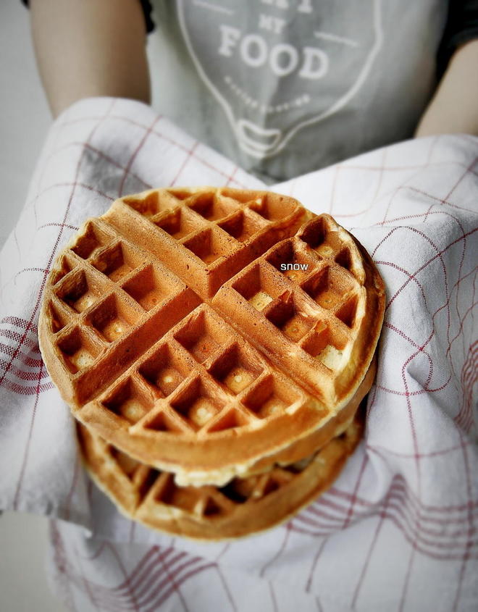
(1) What depth does the camera see the stacked waffle near (213, 355) at?
[A] 432 mm [B] 922 mm [C] 296 mm [D] 631 mm
Solution: A
(2) Give the depth of the bottom waffle near (208, 500) relative to the camera.
[A] 883 mm [B] 422 mm
Solution: B
(3) In this image, is the point at (145, 269) over 290 mm away from the camera?
[A] No [B] Yes
Solution: B
(4) which is deeper the point at (72, 359) or the point at (67, 215)
[A] the point at (72, 359) [B] the point at (67, 215)
Solution: B
(5) Please determine how far apart the bottom waffle near (208, 500) and the point at (145, 269) are.
[A] 30 mm [B] 14 mm [C] 64 mm [D] 137 mm
Solution: D
